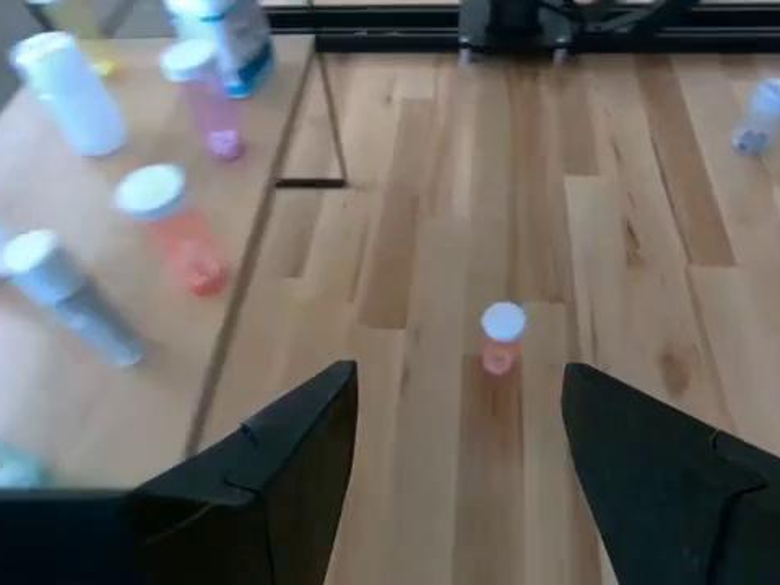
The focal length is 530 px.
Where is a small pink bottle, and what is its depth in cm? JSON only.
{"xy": [189, 57], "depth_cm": 25.9}
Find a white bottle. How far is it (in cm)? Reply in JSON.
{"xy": [49, 62], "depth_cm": 27.3}
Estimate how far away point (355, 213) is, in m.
0.476
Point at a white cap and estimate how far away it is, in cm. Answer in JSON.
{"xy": [504, 317], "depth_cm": 33.7}
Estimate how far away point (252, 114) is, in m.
0.327
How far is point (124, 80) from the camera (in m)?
0.352
